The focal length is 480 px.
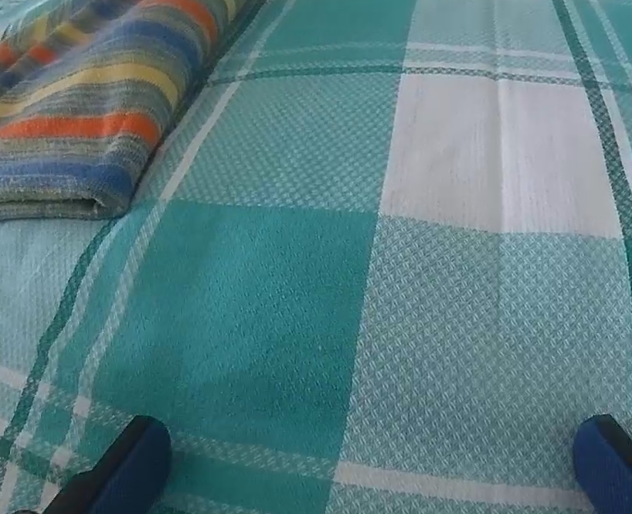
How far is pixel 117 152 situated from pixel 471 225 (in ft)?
0.428

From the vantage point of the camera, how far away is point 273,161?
0.168 meters

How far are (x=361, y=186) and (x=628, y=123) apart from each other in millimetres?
107

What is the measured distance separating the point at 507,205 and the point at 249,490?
0.108 meters

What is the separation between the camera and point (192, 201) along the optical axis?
163 mm

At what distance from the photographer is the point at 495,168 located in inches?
5.76

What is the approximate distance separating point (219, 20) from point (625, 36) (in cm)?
21.0

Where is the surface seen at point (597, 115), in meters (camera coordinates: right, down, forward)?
(0.105, -0.056, 0.153)

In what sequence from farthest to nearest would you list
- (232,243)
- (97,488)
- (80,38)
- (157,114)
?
1. (80,38)
2. (157,114)
3. (232,243)
4. (97,488)

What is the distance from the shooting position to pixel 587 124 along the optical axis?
151 millimetres

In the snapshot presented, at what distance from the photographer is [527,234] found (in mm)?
128

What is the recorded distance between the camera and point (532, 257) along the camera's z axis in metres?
0.123

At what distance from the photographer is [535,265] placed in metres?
0.121

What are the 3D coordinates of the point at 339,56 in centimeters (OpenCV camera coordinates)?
(0.9, -9.3, 20.7)

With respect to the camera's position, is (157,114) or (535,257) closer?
(535,257)

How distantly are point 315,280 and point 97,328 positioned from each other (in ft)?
0.229

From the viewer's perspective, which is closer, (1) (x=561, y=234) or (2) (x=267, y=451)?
(2) (x=267, y=451)

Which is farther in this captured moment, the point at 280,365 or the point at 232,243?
the point at 232,243

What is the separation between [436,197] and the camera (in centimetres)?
14.4

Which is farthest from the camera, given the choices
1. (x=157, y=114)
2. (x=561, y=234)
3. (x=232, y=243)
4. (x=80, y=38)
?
(x=80, y=38)

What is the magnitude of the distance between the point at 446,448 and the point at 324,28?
0.688 feet

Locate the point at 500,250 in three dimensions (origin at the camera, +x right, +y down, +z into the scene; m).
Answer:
(0.051, -0.002, 0.127)

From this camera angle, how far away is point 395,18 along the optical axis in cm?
22.0
